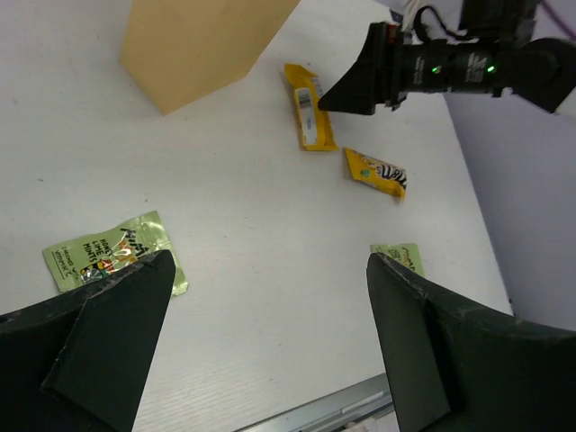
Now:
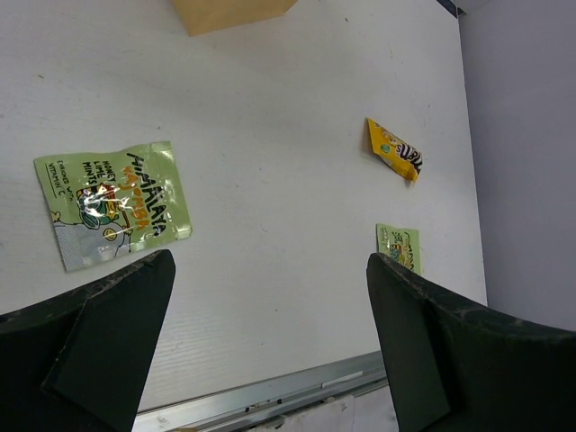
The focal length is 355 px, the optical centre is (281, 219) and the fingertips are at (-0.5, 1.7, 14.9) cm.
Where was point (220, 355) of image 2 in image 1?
[231, 396]
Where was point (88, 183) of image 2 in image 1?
[89, 261]
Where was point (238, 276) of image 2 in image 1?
[238, 319]
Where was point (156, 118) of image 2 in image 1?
[142, 192]
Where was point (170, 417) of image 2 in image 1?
out of view
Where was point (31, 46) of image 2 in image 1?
[29, 157]
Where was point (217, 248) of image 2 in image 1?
[214, 297]
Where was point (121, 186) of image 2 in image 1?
[119, 258]
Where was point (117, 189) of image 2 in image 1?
[115, 262]
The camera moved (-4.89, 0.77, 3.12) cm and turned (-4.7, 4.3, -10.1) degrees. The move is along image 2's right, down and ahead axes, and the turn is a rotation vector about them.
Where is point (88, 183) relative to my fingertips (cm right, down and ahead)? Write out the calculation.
Same point in image 1: (89, 261)
Lens distortion: small
Corrected for the turn = (89, 261) rotated by (4.7, -4.3, 10.1) degrees = (52, 195)
Shift in x = 52 - 88 = -36 px
Pixels from centre = 52 - 281 = -229 px
Depth = (focal length * move right - pixels from centre * move ahead) / shift = (355 * (-4.89) - (-229) * 3.12) / (-36) = (-1735.95 - (-714.48)) / (-36) = -1021.47 / (-36) = 28.4 cm
Right of the camera ≈ -15.6 cm
Down from the camera ≈ -3.0 cm
From the fingertips = (right, down, depth) - fingertips = (-15.6, -3.0, 28.4) - (-0.5, 1.7, 14.9) = (-15.1, -4.7, 13.5) cm
Between the fingers? no
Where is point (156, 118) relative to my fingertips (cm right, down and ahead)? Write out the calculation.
Same point in image 1: (142, 192)
Lens distortion: small
Corrected for the turn = (142, 192) rotated by (4.7, -4.3, 10.1) degrees = (118, 134)
Shift in x = 118 - 156 = -38 px
Pixels from centre = 118 - 281 = -163 px
Depth = (focal length * move right - pixels from centre * move ahead) / shift = (355 * (-4.89) - (-163) * 3.12) / (-38) = (-1735.95 - (-508.56)) / (-38) = -1227.39 / (-38) = 32.3 cm
Right of the camera = (x - centre x) * depth / focal length = (156 - 281) * 32.3 / 355 = -11.4 cm
Down from the camera = (y - centre y) * depth / focal length = (118 - 219) * 32.3 / 355 = -9.2 cm
From the fingertips = (right, down, depth) - fingertips = (-11.4, -9.2, 32.3) - (-0.5, 1.7, 14.9) = (-10.9, -10.9, 17.4) cm
Between the fingers? no
